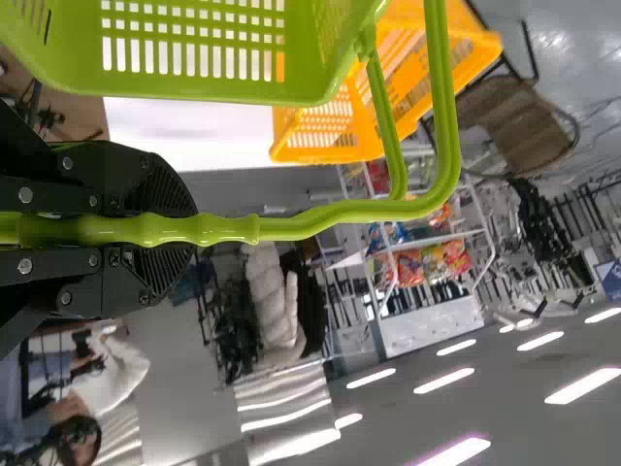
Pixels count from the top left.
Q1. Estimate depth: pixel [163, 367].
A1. around 4.67 m

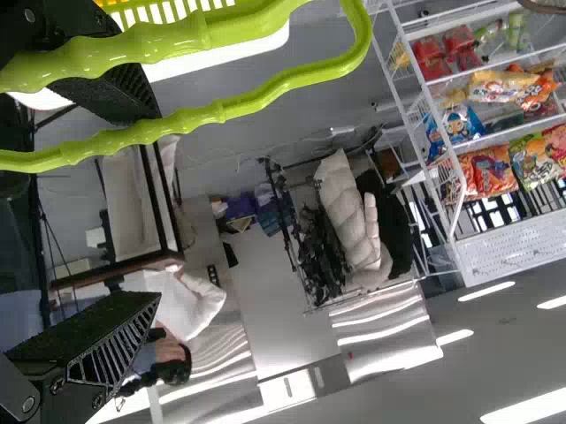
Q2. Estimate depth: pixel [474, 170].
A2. around 1.47 m

